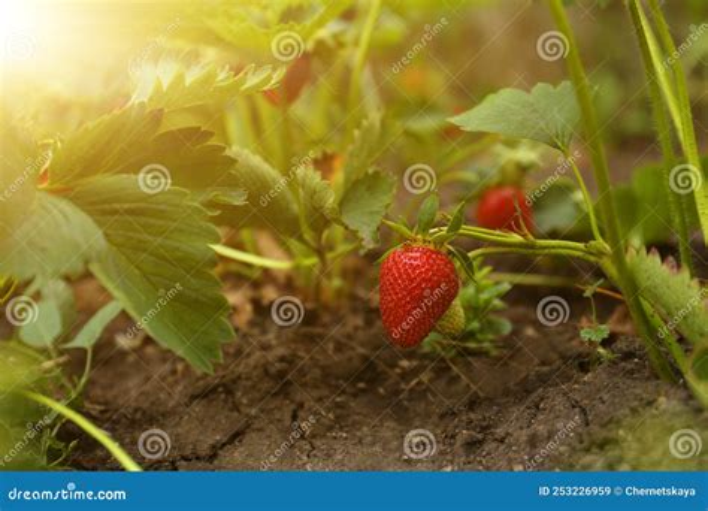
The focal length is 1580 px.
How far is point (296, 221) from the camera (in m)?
0.635
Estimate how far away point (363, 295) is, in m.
0.738
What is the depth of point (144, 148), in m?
0.584
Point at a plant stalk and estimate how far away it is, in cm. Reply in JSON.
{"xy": [87, 429], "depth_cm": 60.7}
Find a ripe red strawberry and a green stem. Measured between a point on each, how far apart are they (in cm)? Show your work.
Ripe red strawberry: at (415, 292), depth ≈ 57.3 cm
Green stem: at (529, 241), depth ≈ 57.8 cm
Difference in the image plane ≈ 4.6 cm
Depth difference = 57.8 − 57.3 = 0.5 cm
Distance = √(difference in the image plane² + depth difference²) = √(4.6² + 0.5²) = 4.6 cm
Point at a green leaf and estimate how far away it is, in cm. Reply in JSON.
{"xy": [160, 265], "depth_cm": 57.3}
